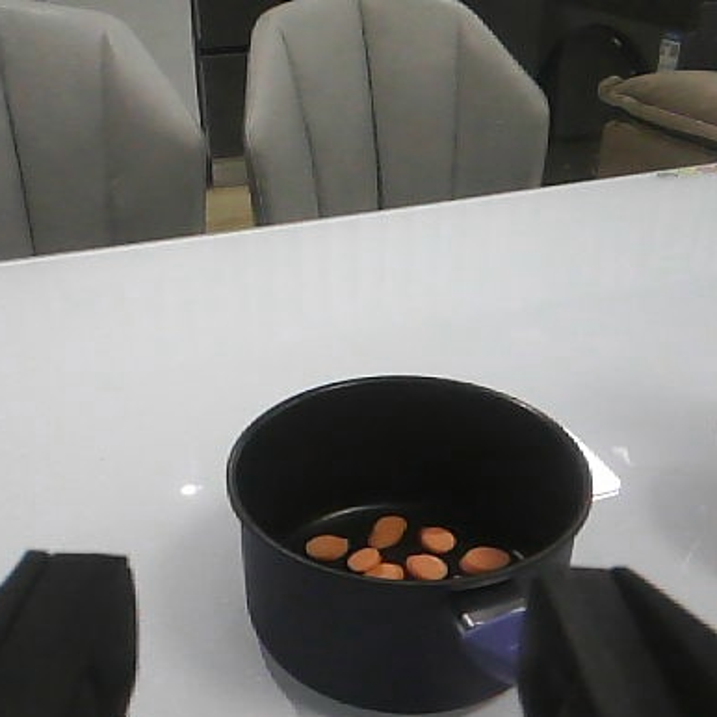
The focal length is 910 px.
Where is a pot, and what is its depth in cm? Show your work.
Location: (457, 456)
Opposite edges: (330, 695), (448, 380)
Apparent size = √((448 − 330)² + (695 − 380)²) = 336 px
True size ≈ 17.4 cm
Distance from the camera = focal length × true size / apparent size = 910 × 17.4 / 336 = 47.1 cm
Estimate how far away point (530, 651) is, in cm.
10.8
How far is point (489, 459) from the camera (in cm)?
48.3
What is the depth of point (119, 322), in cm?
74.8
